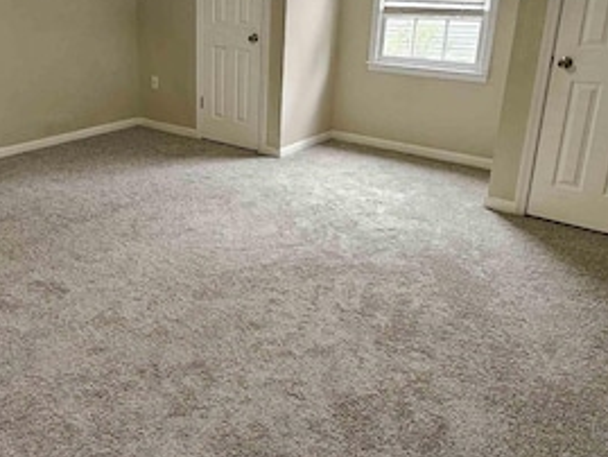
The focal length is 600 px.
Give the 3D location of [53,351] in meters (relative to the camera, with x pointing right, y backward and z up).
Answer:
(-0.96, -2.19, -0.46)

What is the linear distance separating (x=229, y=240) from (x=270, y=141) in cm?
167

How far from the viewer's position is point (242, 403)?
2044 millimetres

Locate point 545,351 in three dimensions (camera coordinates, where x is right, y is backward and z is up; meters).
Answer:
(0.87, -2.50, -0.45)

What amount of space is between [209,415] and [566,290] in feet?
5.88

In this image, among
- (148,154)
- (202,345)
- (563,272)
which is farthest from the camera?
(148,154)

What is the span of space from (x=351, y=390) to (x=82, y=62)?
384 cm

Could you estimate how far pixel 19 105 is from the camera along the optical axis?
14.4 ft

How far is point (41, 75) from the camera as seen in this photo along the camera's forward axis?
4493 millimetres

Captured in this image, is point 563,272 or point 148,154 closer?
point 563,272

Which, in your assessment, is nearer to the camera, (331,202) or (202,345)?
(202,345)

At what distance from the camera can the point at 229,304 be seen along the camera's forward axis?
2.62 meters

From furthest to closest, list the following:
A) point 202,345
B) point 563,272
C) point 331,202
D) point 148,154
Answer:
point 148,154
point 331,202
point 563,272
point 202,345

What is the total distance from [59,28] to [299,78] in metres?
1.98

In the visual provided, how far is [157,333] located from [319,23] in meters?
3.11

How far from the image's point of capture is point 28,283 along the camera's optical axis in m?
2.64

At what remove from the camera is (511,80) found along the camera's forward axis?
3.60 meters

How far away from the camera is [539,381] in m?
2.33

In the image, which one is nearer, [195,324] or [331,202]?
[195,324]

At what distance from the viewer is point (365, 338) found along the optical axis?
2470 mm

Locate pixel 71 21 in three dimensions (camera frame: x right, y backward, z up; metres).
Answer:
(-1.93, -4.60, 1.70)

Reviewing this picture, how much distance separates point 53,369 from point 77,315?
0.37m

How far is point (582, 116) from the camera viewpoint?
3483mm
